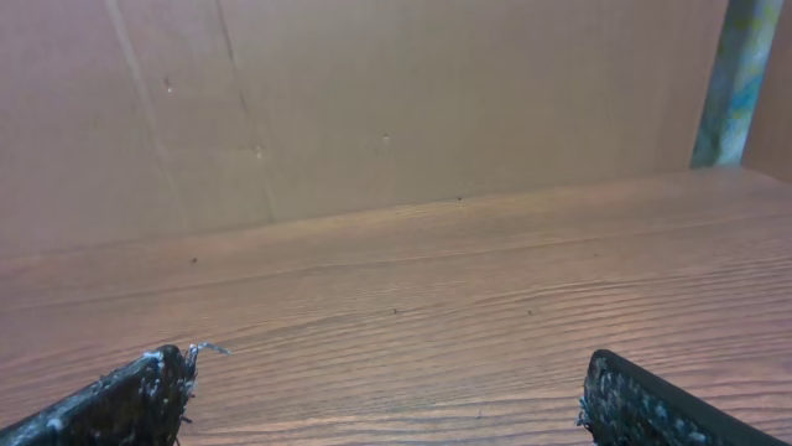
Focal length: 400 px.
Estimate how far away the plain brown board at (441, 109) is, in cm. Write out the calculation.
Physical span ≈ 65.9 cm
Opposite edges: (250, 109), (701, 109)
Span in pixels = 701 − 250 = 451 px
Depth = focal length × physical span ÷ span in pixels = 400 × 65.9 ÷ 451 = 58.4 cm
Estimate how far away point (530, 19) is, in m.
0.532
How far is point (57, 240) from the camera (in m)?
0.650
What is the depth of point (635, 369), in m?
0.081
